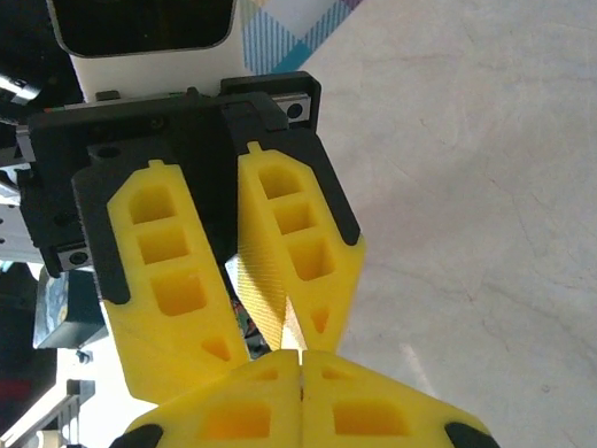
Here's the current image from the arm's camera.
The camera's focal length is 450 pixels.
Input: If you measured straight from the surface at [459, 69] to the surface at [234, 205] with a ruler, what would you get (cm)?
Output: It comes to 41.4 cm.
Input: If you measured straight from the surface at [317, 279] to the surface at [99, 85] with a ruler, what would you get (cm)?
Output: It comes to 9.5 cm.
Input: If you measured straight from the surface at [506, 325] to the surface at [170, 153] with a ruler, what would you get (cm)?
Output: It comes to 35.0 cm.
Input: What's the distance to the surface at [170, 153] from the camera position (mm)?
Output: Approximately 122 mm.
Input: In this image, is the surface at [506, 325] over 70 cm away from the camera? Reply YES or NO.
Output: NO
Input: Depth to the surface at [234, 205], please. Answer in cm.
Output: The surface at [234, 205] sits about 15.2 cm away.
